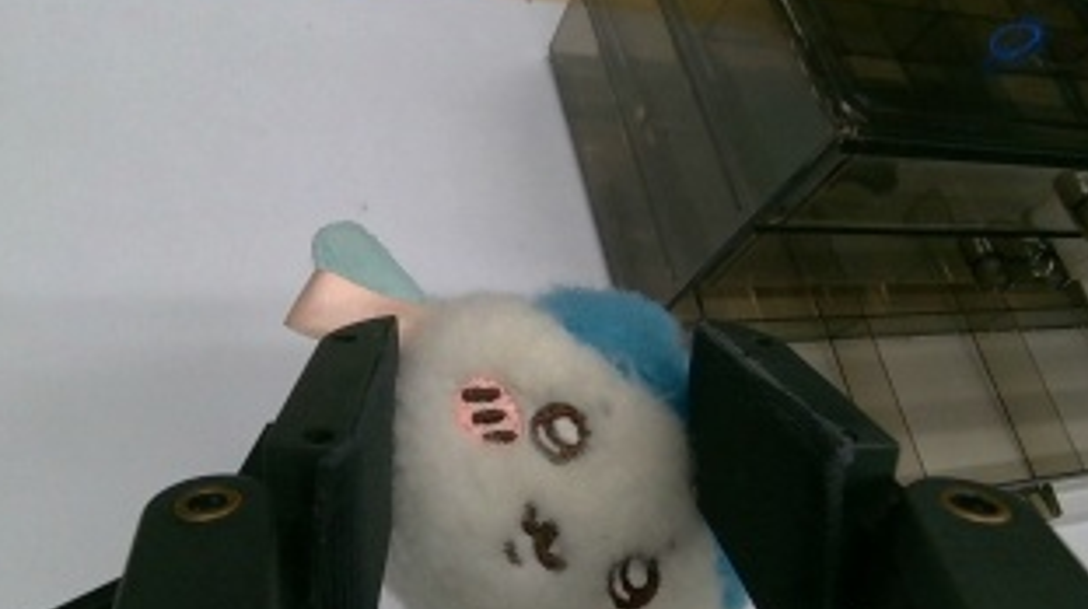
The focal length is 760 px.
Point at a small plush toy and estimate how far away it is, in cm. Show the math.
Location: (561, 582)
Edge pixels: (394, 509), (685, 398)
Span in the image = sqrt((685 - 394)^2 + (509 - 398)^2) = 311 px
True span: about 3.7 cm
Depth = focal length * true span / span in the image = 760 * 3.7 / 311 = 9.0 cm
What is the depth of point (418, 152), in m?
0.262
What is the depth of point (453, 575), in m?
0.083
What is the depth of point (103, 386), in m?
0.196
